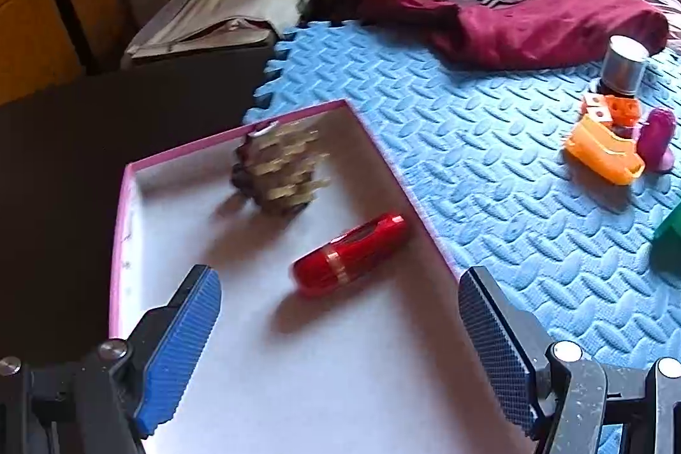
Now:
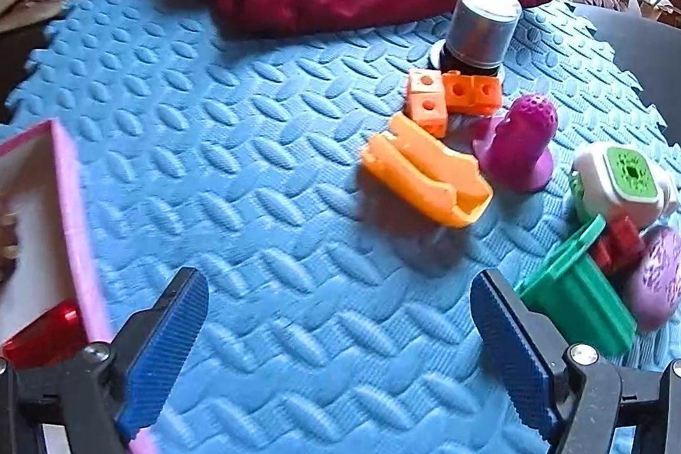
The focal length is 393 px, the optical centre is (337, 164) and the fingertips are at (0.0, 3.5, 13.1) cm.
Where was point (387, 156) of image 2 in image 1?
[583, 138]
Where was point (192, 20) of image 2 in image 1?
[416, 53]
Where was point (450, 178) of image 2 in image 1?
[621, 151]
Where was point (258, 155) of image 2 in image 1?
[498, 140]
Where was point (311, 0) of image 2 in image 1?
[509, 45]
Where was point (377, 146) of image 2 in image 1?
[577, 133]
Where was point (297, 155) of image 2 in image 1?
[523, 141]
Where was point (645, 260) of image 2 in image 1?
out of view
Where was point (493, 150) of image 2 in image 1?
[638, 144]
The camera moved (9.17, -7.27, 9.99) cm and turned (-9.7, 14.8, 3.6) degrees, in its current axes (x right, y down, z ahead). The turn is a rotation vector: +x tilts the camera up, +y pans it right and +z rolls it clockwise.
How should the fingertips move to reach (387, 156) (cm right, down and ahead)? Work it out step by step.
Match in image 1: (583, 138)
Lens distortion: noticeable, but triangulation still works here
With the camera's turn undone = (583, 138) rotated by (9.7, -14.8, -3.6) degrees = (460, 65)
Disparity in y = 65 - 156 = -91 px
Pixels from centre = 65 - 164 = -99 px
Depth = (focal length * move down - pixels from centre * move ahead) / disparity = (393 * (-7.27) - (-99) * 9.99) / (-91) = (-2857.11 - (-989.01)) / (-91) = -1868.1 / (-91) = 20.5 cm
Right of the camera = (x - centre x) * depth / focal length = (387 - 337) * 20.5 / 393 = 2.6 cm
Down from the camera = (y - centre y) * depth / focal length = (156 - 164) * 20.5 / 393 = -0.4 cm
From the fingertips = (right, down, depth) - fingertips = (2.6, -0.4, 20.5) - (0.0, 3.5, 13.1) = (2.6, -3.9, 7.4) cm
Between the fingers? no
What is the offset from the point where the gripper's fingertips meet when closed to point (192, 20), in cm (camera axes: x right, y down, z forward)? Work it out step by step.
Match in image 1: (416, 53)
Lens distortion: too large to triangulate
Depth by eye ≈ 29.5 cm
Right of the camera ≈ -12.1 cm
Down from the camera ≈ -12.0 cm
From the fingertips = (right, down, depth) - fingertips = (-12.1, -12.0, 29.5) - (0.0, 3.5, 13.1) = (-12.1, -15.5, 16.4) cm
Between the fingers? no
